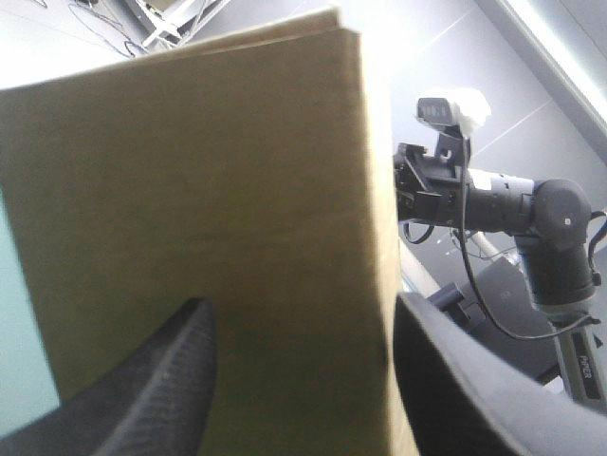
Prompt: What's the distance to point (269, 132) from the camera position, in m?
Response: Depth: 0.107 meters.

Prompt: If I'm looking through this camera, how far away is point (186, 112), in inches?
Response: About 4.3 inches.

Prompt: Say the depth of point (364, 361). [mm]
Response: I'd estimate 116 millimeters.

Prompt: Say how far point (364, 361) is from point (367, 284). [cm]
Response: Around 2.0 centimeters, point to point.

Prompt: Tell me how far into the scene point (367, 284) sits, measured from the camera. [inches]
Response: Around 4.3 inches.

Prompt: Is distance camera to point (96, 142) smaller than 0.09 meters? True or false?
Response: false

